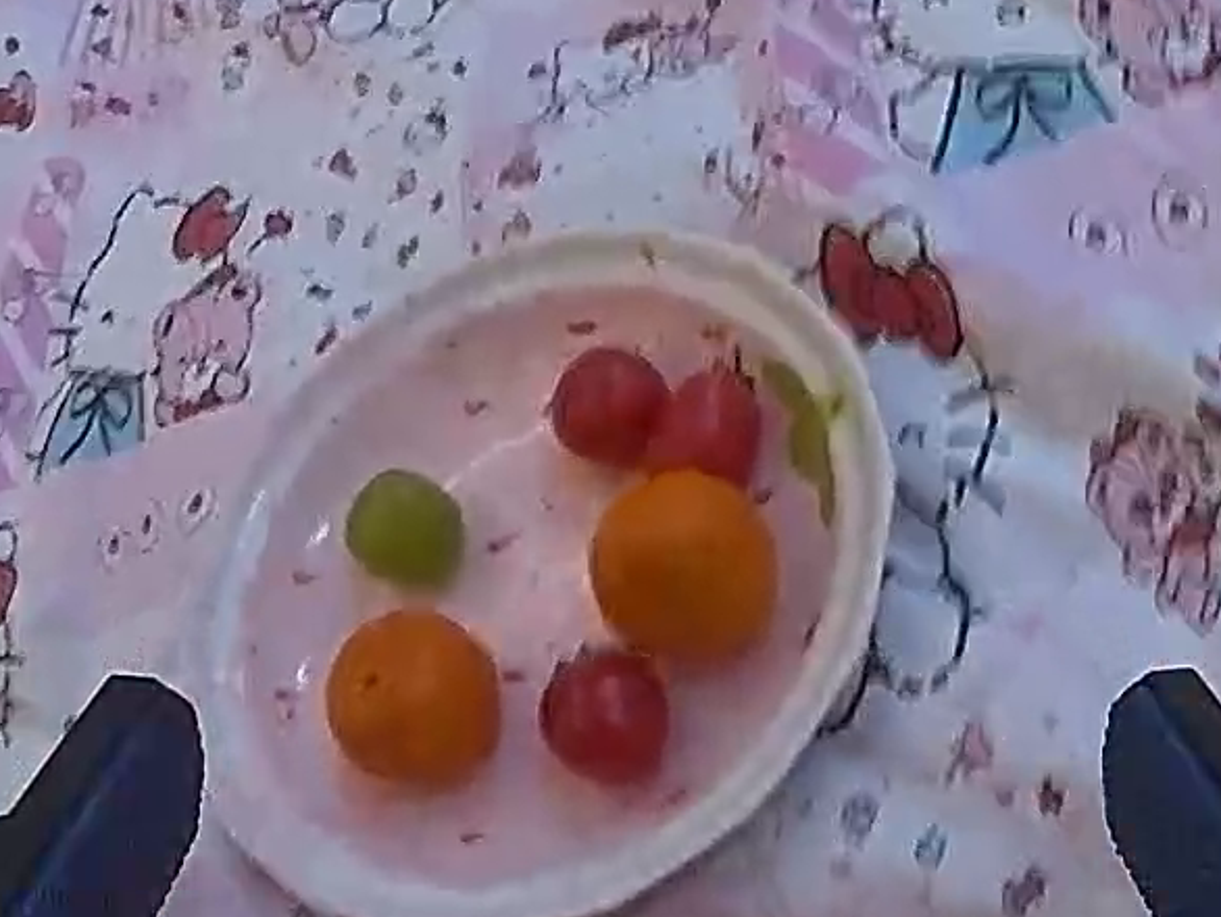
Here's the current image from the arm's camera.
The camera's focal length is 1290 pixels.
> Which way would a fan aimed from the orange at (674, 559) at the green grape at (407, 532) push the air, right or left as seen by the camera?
Left
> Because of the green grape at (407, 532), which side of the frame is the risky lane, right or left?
Left
